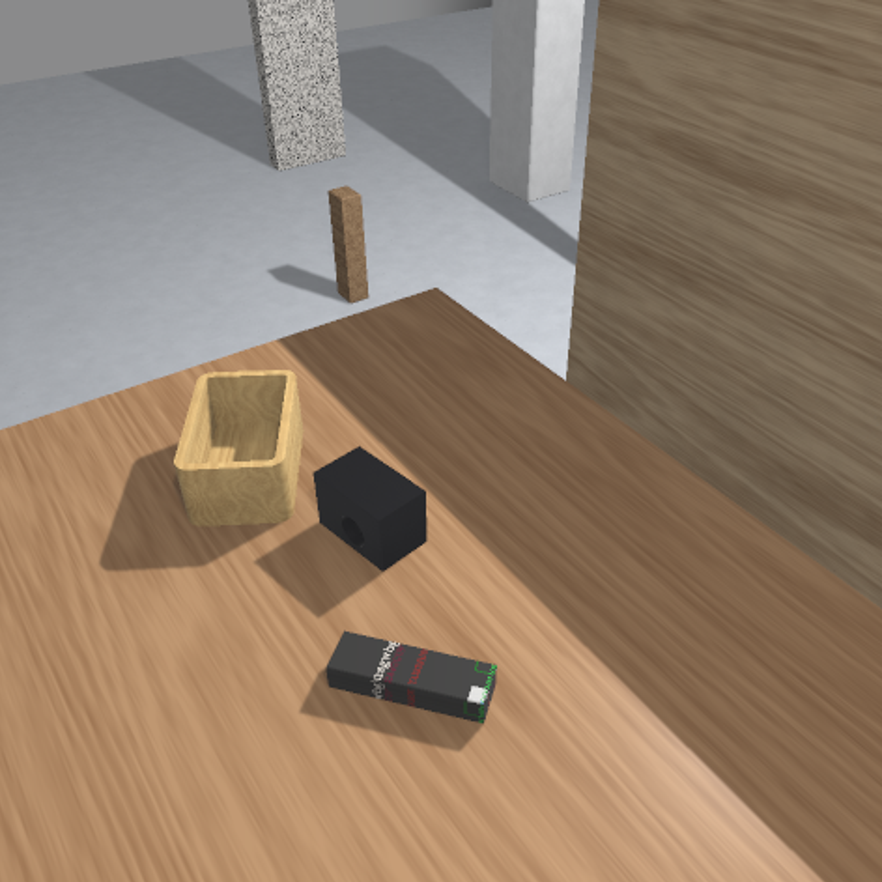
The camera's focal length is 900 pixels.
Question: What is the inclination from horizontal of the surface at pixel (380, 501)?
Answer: Roughly 0°.

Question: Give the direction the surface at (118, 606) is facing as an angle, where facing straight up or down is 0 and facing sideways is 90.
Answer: Roughly 0°.

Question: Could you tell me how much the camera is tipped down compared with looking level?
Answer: Roughly 38°.

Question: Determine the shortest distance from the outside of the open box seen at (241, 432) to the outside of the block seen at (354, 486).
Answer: Roughly 0.026 meters.

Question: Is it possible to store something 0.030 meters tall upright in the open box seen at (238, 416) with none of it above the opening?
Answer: Yes.

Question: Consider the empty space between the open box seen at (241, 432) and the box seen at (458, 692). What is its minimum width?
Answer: Roughly 0.151 meters.

